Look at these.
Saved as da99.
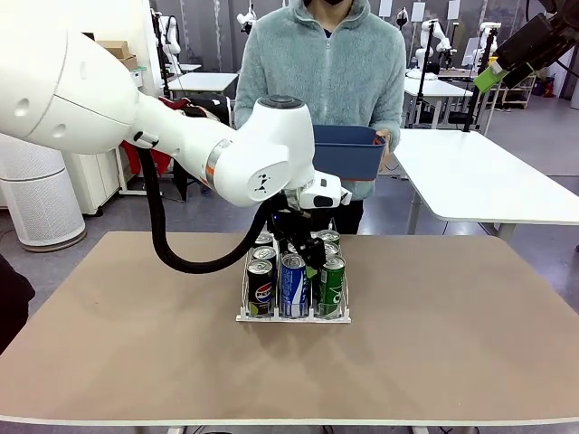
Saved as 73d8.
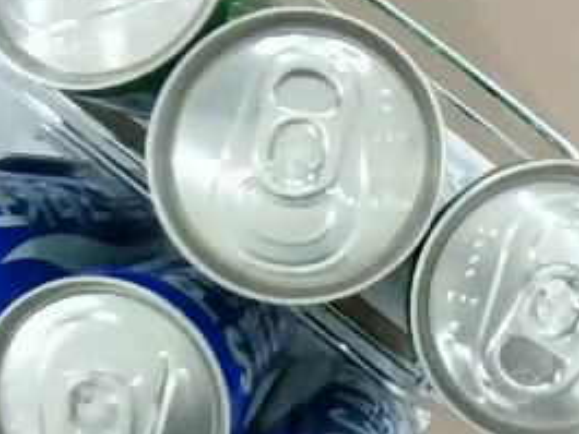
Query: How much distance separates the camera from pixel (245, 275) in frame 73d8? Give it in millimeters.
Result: Close to 140 millimetres.
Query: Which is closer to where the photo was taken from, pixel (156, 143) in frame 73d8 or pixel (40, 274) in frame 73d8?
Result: Pixel (156, 143) in frame 73d8 is nearer the lens.
